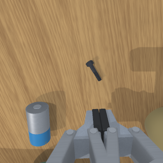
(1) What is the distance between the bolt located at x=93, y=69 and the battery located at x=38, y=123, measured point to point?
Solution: approximately 4 inches
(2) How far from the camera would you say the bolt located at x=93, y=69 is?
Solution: approximately 8 inches
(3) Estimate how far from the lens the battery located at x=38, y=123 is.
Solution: approximately 8 inches
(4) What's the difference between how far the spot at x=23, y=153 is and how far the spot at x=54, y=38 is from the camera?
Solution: approximately 3 inches
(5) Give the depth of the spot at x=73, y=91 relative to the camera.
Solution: approximately 9 inches
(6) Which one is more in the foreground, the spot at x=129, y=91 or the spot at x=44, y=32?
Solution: the spot at x=44, y=32
